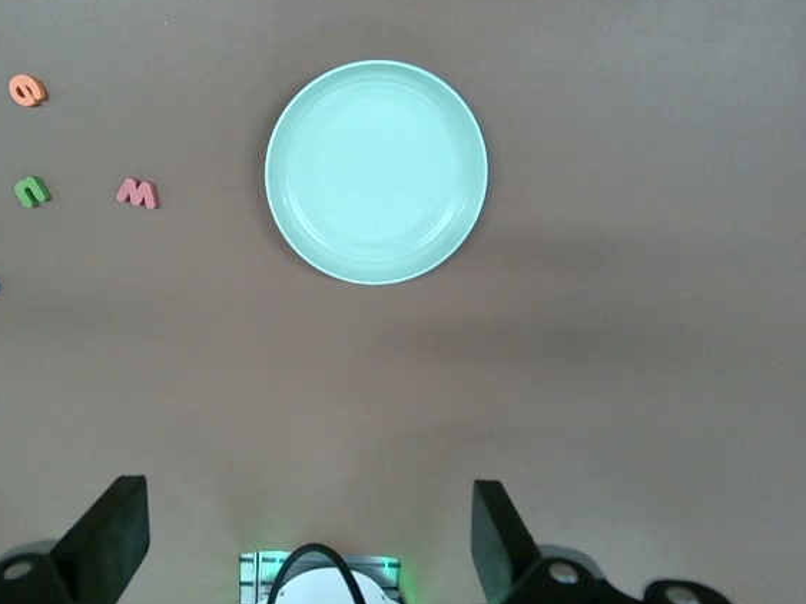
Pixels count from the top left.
(1) Looking at the picture, what's the actual width of the blue plate? (in mm) A rough figure will do. Write numbers in words.
Solution: One hundred ninety-eight millimetres
(2) How far away does the blue plate sit from the point where this was shot? (in mm) A rough figure will do. Write numbers in words.
Solution: Five hundred five millimetres
